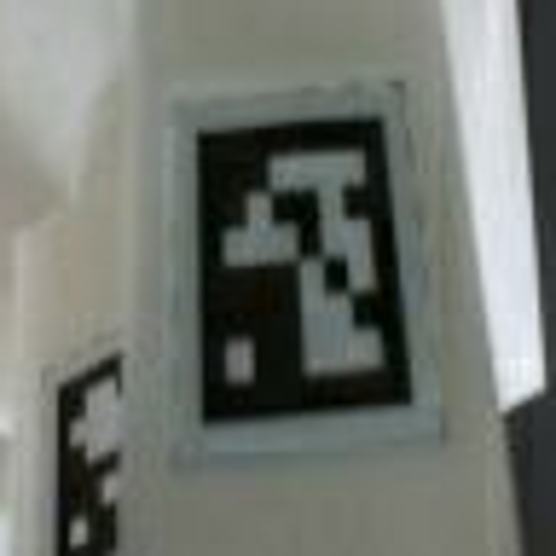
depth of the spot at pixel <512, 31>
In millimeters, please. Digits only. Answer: 154
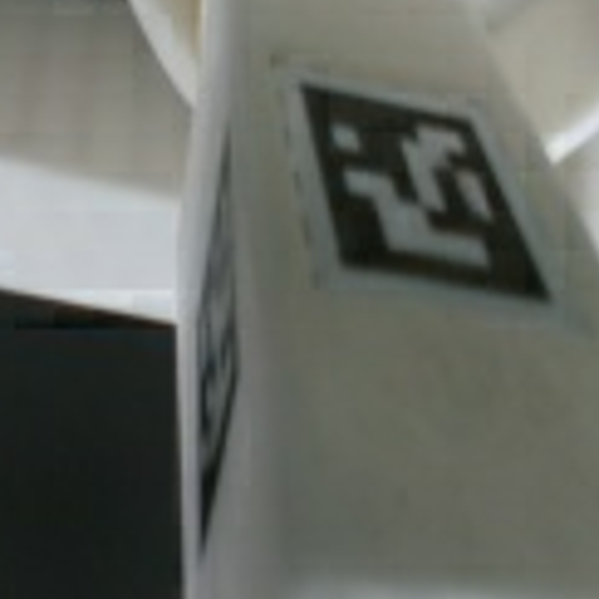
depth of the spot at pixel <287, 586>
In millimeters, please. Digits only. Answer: 48
